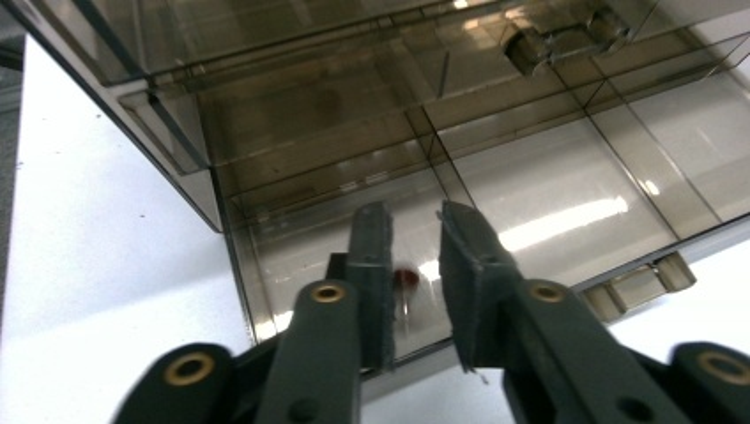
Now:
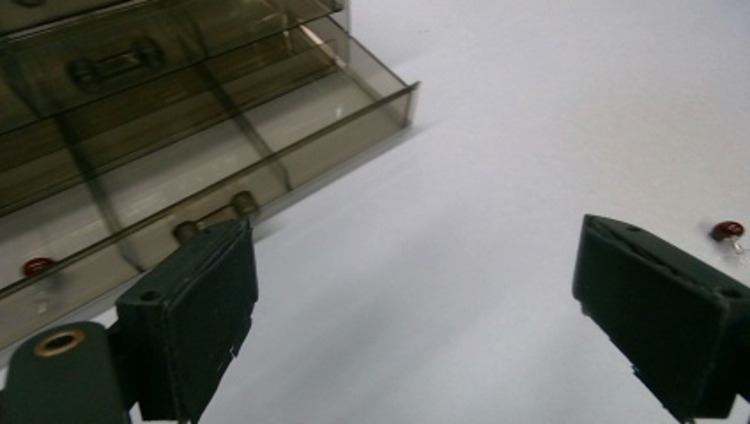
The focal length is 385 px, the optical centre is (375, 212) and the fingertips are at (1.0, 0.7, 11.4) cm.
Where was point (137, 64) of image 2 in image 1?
[587, 41]
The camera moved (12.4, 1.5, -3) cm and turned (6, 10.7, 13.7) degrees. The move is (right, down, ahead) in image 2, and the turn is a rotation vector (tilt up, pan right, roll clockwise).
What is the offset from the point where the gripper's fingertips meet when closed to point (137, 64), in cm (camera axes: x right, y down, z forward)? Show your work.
Match in image 1: (587, 41)
Lens distortion: small
Corrected for the turn = (587, 41) rotated by (-6, -10.7, -13.7) degrees = (459, 65)
Disparity in x = 459 - 137 = 322 px
Pixels from centre = 459 - 375 = 84 px
Depth = (focal length * move right - pixels from centre * move ahead) / disparity = (385 * 12.4 - 84 * (-3)) / 322 = (4774 - (-252)) / 322 = 5026 / 322 = 15.6 cm
Right of the camera: about -9.8 cm
Down from the camera: about -6.1 cm
Offset = (right, down, depth) - fingertips = (-9.8, -6.1, 15.6) - (1.0, 0.7, 11.4) = (-10.8, -6.8, 4.2) cm
Between the fingers? no
